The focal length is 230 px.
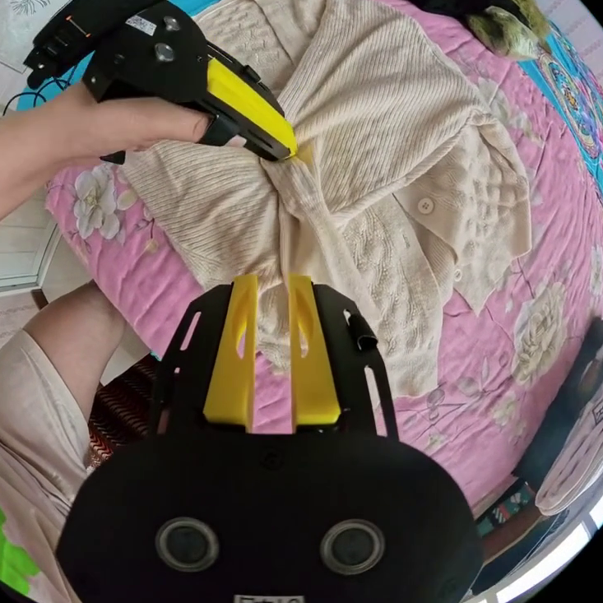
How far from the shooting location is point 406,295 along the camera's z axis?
9.70 inches

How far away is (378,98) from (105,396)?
0.786m

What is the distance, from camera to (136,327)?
10.89 inches

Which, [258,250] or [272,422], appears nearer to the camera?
[258,250]

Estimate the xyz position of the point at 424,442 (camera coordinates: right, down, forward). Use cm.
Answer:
(20.0, 22.5, 30.5)

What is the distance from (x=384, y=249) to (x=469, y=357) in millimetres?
212

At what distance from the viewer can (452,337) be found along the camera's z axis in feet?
0.899

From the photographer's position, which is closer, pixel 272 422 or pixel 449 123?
pixel 449 123

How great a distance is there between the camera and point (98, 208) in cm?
22.2

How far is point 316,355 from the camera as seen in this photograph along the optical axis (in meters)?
0.079

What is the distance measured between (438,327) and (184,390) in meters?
0.280

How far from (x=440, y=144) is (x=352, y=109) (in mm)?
105

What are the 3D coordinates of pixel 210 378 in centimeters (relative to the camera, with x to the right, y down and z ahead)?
(-2.8, 2.5, 6.8)

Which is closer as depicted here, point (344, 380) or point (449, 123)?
point (344, 380)

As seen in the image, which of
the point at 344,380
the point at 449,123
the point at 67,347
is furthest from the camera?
the point at 67,347

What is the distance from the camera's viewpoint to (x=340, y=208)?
0.219 meters

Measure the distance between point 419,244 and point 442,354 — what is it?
14.8 cm

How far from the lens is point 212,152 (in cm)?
17.9

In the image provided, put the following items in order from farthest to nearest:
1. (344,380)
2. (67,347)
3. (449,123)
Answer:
1. (67,347)
2. (449,123)
3. (344,380)

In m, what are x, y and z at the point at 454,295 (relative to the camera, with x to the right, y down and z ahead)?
(0.199, -0.003, 0.265)

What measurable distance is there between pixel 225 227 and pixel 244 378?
0.177 meters

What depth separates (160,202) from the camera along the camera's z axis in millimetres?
198

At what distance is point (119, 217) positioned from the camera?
0.741ft
